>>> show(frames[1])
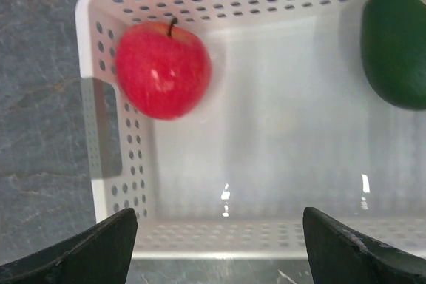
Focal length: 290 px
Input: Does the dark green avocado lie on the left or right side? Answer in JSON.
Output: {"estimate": "right"}
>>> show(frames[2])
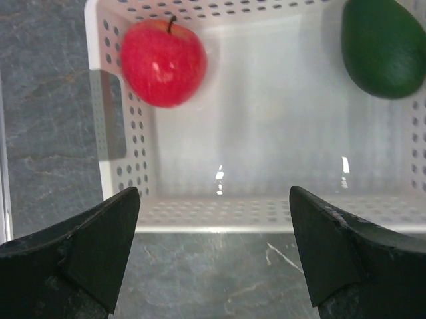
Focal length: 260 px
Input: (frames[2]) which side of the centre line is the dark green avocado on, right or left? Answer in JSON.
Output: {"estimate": "right"}
